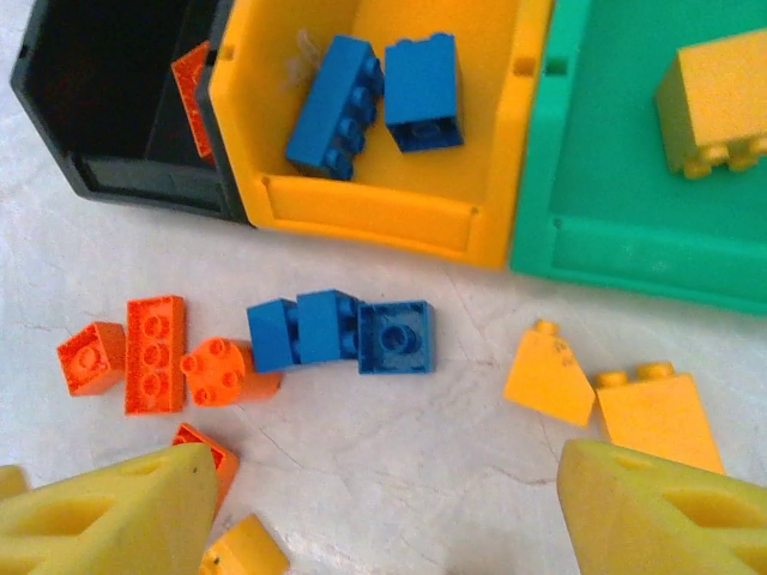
**The round orange-red brick at (222, 373) sits on which side of the fingers, left or right?**
Left.

**The green bin at (623, 204) sits on which side of the fingers, left or right?**
Right.

**The black rectangular bin at (108, 72) sits on which side of the fingers, left or right?**
Left.

**Before grasping the yellow-orange bin at (360, 210), what lateral and vertical alignment move is needed?**
Left 0.010 m / up 0.015 m.

**if the hand moves 0.2 m straight ahead, does it still fall short of the green bin at (623, 204)
(Y/N)**
N.

**How far does the arm still need to advance before the fingertips are even with the round orange-red brick at (222, 373)?**
Approx. 0.102 m.

**Give the vertical distance between the gripper's pointing direction and the black rectangular bin at (108, 72) in the hand-mounted camera view.**
Up 0.066 m.

**Along the approach vector, what's the offset from the TCP to the yellow-orange bin at (360, 210)?**
Approx. 0.124 m.

